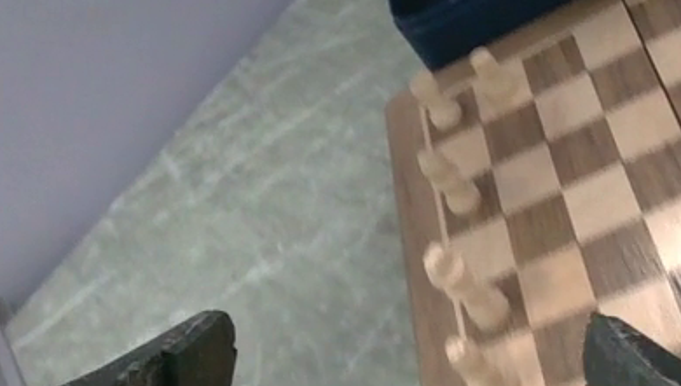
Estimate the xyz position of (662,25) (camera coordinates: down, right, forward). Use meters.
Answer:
(-0.081, 0.155, 0.354)

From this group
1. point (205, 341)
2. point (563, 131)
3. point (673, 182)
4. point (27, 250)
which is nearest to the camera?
point (205, 341)

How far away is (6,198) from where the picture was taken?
1.962ft

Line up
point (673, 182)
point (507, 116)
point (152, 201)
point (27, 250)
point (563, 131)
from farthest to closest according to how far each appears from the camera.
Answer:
point (27, 250)
point (152, 201)
point (507, 116)
point (563, 131)
point (673, 182)

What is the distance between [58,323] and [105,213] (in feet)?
0.30

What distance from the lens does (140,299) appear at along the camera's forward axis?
1.714ft

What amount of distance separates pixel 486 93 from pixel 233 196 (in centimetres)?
20.6

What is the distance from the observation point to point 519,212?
34.6 cm

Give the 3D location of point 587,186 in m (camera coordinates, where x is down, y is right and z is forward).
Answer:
(-0.003, 0.111, 0.331)

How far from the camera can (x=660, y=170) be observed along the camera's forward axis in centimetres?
31.3

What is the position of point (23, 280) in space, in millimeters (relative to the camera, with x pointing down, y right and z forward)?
(70, -248, 628)

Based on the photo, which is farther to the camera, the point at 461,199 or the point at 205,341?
the point at 461,199

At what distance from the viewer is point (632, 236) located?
0.30m

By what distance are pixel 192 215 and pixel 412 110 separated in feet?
0.63

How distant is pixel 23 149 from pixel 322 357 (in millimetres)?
313

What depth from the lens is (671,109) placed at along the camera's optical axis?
0.33 metres

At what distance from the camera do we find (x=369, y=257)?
421 millimetres

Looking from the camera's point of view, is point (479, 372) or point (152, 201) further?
point (152, 201)

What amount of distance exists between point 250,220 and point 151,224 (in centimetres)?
10.1

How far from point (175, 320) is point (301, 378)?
0.397ft

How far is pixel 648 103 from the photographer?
33.4 cm

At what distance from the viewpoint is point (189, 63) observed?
62.1 centimetres

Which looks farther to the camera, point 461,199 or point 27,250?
point 27,250
